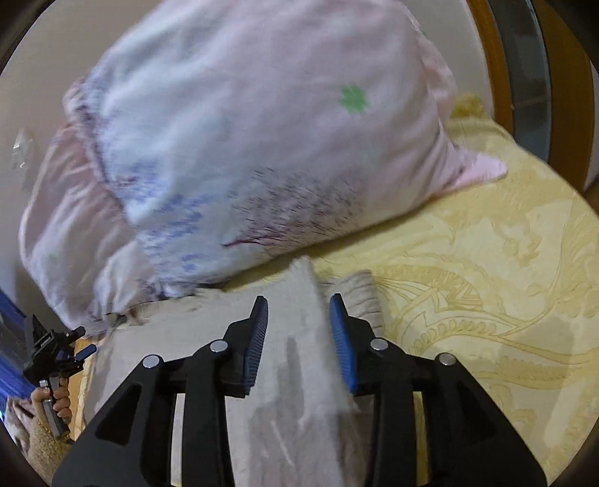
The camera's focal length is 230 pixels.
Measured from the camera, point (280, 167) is 0.175 m away.
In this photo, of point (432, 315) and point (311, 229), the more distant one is point (311, 229).
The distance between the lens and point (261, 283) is 0.247 m.
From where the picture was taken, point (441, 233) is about 0.186 m away.
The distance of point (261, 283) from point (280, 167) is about 0.128 m.
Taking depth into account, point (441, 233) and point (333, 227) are 0.104 m apart.
